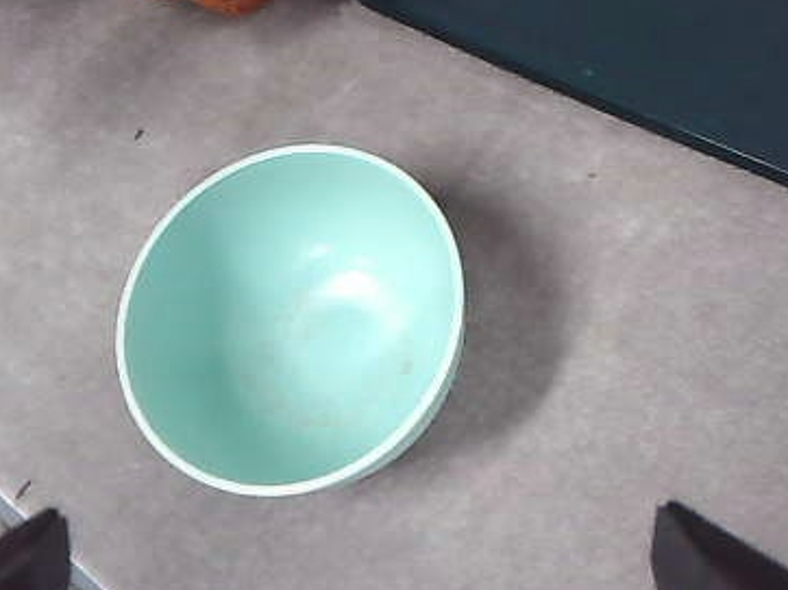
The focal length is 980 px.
from the fingertips, is the bowl at pixel (292, 310) under 60 centimeters away
[A] Yes
[B] No
A
